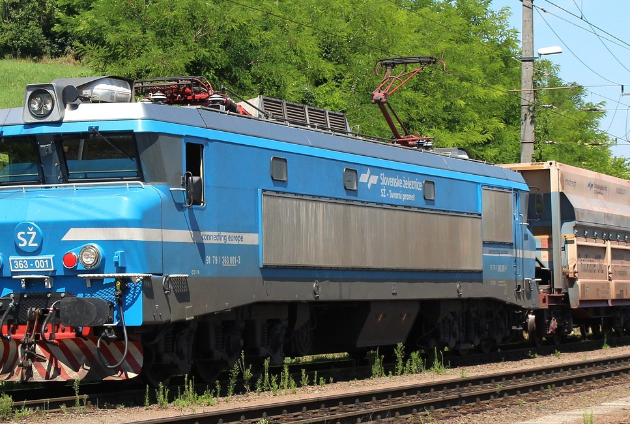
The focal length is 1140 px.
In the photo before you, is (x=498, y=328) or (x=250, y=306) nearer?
(x=250, y=306)

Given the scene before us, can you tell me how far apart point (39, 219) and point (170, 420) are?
3338 millimetres

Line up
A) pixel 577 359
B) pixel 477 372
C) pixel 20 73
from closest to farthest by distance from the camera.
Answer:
pixel 477 372 → pixel 577 359 → pixel 20 73

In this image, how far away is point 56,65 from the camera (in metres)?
72.7

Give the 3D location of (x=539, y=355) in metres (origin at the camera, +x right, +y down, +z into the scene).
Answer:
(5.28, 3.36, 26.96)

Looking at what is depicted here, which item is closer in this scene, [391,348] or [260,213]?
[260,213]

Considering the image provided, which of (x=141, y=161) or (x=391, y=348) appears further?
(x=391, y=348)

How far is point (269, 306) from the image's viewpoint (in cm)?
1720

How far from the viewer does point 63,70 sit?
224 feet

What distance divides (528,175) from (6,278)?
15.9 metres

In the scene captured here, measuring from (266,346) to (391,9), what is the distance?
76.8 ft

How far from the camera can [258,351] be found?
17.4 m

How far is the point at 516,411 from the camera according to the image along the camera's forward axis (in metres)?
16.3

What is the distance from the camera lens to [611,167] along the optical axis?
50.5 metres

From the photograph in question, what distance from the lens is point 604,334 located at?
31069 mm

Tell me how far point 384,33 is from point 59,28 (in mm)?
10325

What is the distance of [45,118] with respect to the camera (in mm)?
14992

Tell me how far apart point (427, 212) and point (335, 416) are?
755 centimetres

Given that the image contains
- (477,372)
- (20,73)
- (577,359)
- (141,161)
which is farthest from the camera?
(20,73)

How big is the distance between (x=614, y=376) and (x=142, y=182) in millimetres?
10856

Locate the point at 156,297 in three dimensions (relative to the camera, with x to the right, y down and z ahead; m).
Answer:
(-2.01, 1.08, 14.35)

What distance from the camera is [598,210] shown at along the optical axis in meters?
28.5

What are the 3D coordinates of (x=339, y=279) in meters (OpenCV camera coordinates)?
(0.40, 1.08, 18.33)
